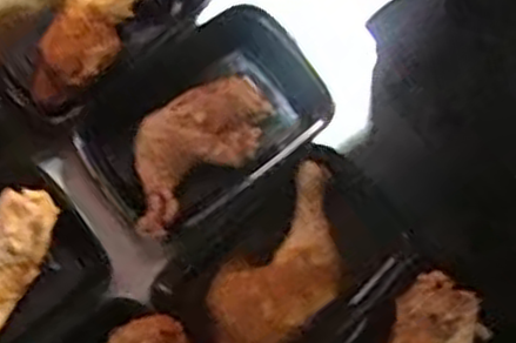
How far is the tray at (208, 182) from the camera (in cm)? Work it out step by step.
Edge pixels: (102, 192), (302, 51)
Actual span ≈ 21.2 cm
Span in pixels = √((302 − 102)² + (192 − 51)²) = 245 px
Focal length ≈ 840 px
Distance = focal length × actual span / span in pixels = 840 × 21.2 / 245 = 72.7 cm
